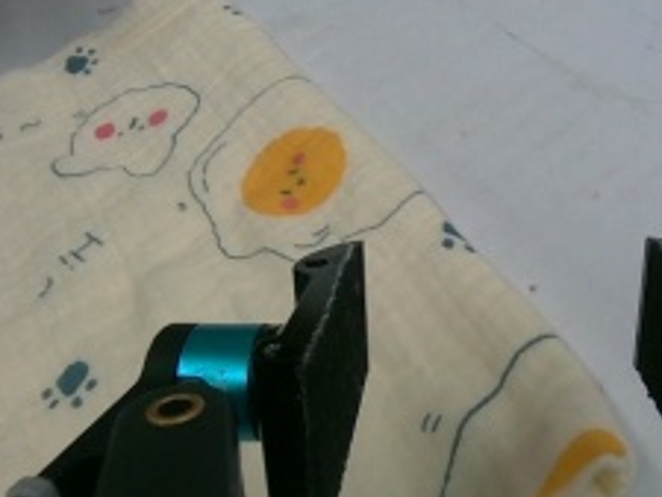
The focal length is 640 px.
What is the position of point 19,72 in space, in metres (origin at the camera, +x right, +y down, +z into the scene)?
(-0.140, -0.081, 0.322)

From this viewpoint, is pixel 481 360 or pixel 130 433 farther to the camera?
pixel 481 360

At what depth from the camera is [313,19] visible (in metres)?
0.273

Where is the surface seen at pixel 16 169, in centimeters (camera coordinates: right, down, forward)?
(-12.0, -3.1, 27.3)

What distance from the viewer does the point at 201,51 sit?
0.283m

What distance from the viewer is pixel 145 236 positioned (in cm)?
22.3

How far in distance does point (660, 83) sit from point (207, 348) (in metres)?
0.173

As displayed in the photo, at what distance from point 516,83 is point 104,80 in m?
0.179

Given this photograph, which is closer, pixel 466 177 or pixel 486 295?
pixel 486 295

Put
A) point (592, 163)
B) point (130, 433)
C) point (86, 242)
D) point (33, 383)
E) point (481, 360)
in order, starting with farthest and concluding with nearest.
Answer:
point (86, 242) > point (33, 383) > point (592, 163) > point (481, 360) > point (130, 433)

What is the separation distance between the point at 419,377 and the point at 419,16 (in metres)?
0.156

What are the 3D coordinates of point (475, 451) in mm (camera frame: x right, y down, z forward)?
(32, 45, 138)

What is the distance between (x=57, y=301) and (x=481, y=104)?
0.493 feet

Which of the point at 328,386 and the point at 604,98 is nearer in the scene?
the point at 328,386

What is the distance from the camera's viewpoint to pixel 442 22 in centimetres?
24.4

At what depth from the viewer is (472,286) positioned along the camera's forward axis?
0.166m

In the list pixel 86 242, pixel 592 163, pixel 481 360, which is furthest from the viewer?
pixel 86 242

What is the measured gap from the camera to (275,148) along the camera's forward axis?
0.746 ft

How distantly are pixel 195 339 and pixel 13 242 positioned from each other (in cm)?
18.9

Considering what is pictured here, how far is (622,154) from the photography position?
0.177m

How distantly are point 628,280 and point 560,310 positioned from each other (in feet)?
0.062

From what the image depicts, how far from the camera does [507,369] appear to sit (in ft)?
0.479

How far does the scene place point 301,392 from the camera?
0.071 metres
